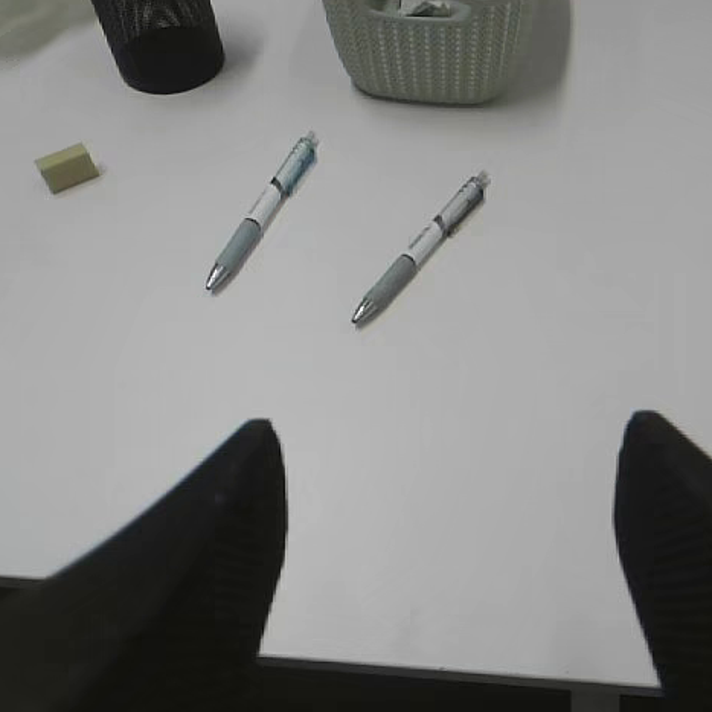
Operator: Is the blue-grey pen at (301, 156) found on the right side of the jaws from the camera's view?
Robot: no
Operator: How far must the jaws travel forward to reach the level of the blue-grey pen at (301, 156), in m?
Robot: 0.41
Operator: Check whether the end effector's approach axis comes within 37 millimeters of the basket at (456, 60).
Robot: yes
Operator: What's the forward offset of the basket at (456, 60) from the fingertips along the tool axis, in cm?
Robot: 44
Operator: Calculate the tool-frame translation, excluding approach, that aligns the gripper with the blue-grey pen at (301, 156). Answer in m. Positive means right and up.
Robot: (-0.10, -0.04)
